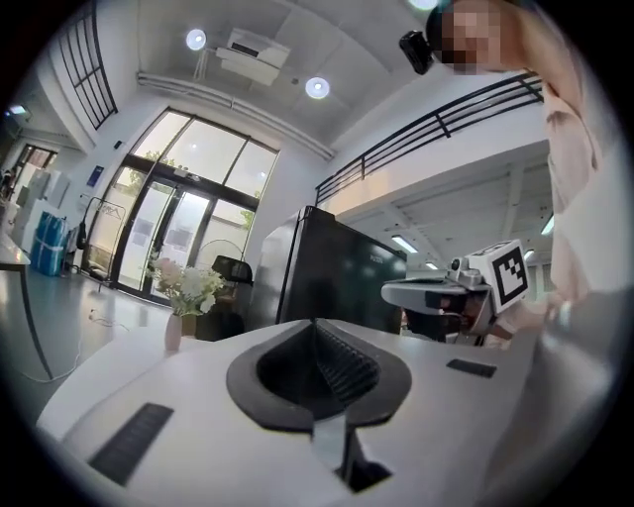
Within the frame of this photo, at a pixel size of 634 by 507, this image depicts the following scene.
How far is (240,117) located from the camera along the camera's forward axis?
9.867 feet

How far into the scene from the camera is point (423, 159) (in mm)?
1503

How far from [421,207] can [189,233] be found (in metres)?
4.535

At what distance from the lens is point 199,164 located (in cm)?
274.7

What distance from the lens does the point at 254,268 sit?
9.986ft

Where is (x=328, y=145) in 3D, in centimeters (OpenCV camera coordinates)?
(37.5, -301.9, 390.6)

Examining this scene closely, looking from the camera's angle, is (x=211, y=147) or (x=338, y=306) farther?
(x=211, y=147)

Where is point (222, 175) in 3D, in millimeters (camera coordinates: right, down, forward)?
(-2230, -1708, 3036)

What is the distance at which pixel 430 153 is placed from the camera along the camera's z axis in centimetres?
143.2

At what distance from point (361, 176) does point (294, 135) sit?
8.214ft

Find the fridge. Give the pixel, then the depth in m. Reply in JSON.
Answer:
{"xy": [327, 282], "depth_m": 0.306}

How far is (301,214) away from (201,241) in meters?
3.356

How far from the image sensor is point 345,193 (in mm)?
2717

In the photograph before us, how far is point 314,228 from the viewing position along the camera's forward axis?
304 millimetres

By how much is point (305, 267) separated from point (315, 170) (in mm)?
4507

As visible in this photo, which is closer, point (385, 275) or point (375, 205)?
point (385, 275)

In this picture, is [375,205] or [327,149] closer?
[375,205]

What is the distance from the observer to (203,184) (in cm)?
275.6
